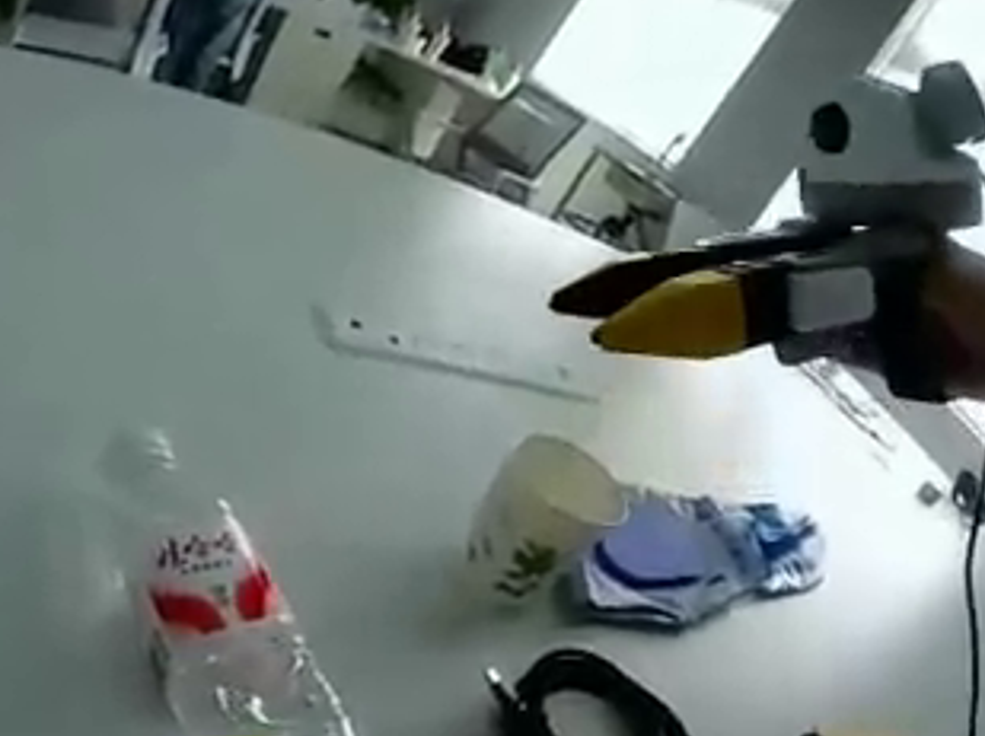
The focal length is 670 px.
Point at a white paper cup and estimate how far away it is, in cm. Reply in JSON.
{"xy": [537, 517], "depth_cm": 32.9}
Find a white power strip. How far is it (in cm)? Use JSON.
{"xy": [457, 345], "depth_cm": 58.9}
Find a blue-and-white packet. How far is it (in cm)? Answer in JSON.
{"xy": [693, 555], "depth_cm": 50.6}
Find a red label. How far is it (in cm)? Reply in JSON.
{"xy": [215, 616], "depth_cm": 20.2}
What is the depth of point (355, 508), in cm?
36.3
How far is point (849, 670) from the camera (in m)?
0.528
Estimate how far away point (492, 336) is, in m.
0.645
